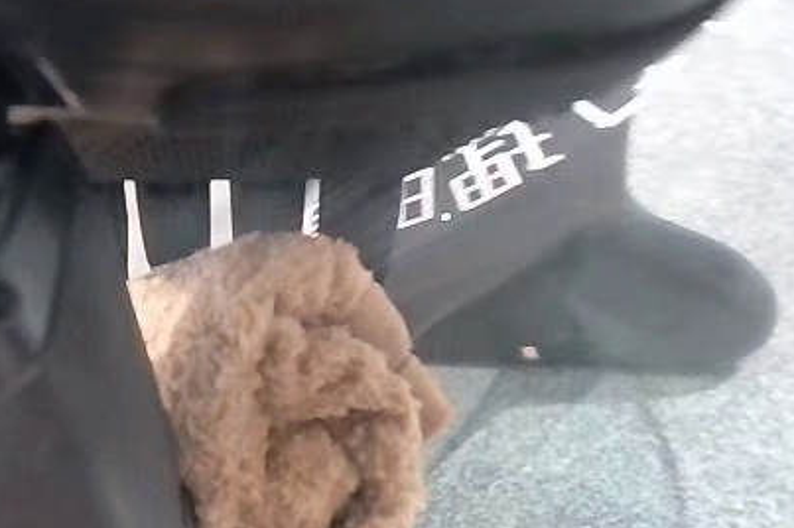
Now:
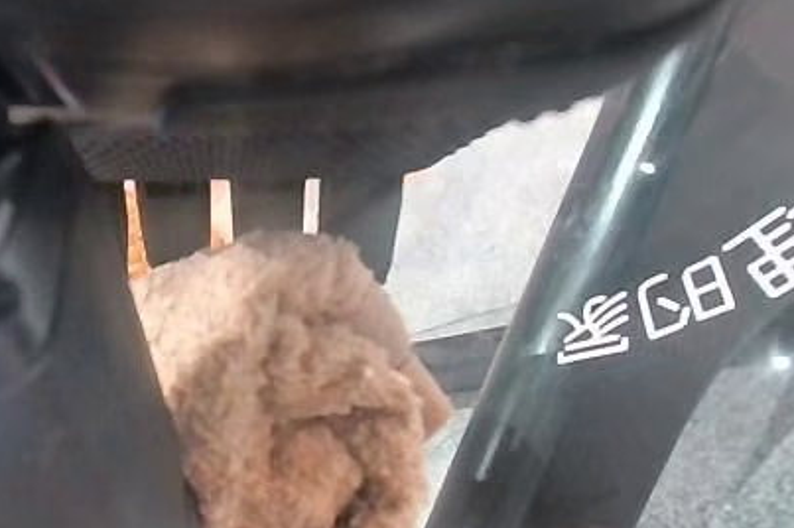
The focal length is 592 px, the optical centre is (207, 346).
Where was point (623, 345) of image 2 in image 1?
hidden
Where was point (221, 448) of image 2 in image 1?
moved
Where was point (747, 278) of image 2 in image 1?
[450, 188]
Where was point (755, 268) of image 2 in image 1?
[460, 179]
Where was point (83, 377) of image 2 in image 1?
on the gripper
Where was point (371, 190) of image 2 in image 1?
on the gripper
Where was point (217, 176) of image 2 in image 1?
on the gripper
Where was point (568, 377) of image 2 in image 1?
hidden
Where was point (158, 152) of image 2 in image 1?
on the gripper
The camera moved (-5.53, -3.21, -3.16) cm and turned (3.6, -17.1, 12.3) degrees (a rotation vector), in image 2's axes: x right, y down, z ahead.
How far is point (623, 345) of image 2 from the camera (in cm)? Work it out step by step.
In image 1: hidden, so can't triangulate
Estimated depth: about 19.8 cm
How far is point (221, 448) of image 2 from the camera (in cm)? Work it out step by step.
In image 1: it moved, so can't triangulate
Estimated depth: about 7.3 cm
